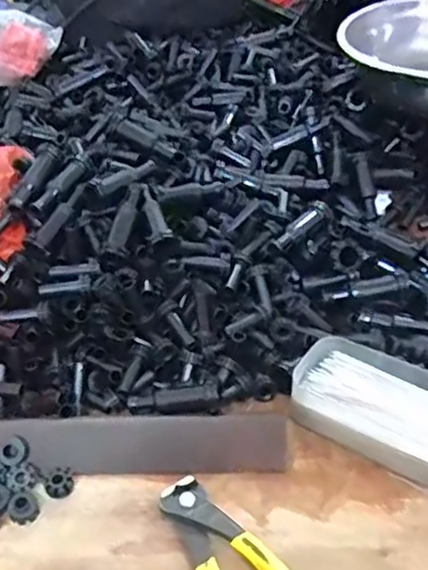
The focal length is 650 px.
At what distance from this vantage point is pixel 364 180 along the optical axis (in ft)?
2.120

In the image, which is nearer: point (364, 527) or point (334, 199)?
point (364, 527)

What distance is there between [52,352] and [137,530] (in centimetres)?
14.5

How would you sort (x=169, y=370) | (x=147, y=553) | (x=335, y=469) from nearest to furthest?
(x=147, y=553) < (x=335, y=469) < (x=169, y=370)

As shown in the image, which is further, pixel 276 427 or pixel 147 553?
pixel 276 427

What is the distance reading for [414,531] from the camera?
391mm

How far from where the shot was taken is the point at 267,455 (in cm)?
42.7

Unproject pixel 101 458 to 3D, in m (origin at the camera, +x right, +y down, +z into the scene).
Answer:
(-0.075, 0.116, 0.420)

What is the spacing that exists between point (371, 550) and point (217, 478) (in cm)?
10.2

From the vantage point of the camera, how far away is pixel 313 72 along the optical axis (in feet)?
2.467

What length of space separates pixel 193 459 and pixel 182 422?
0.026 metres

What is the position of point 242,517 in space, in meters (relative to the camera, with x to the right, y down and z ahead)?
(0.018, 0.146, 0.399)

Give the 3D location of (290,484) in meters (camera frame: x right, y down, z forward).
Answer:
(0.049, 0.130, 0.417)

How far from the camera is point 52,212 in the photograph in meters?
0.489

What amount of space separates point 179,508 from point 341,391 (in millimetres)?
143

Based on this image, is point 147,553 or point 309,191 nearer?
point 147,553

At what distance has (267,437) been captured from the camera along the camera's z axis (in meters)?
0.429

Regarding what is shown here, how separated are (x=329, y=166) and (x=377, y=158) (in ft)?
0.199

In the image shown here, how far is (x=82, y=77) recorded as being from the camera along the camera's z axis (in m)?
0.711

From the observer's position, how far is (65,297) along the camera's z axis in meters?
0.476

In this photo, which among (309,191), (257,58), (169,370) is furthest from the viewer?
(257,58)

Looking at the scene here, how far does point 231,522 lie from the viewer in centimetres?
38.3

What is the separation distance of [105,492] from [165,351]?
0.108 metres
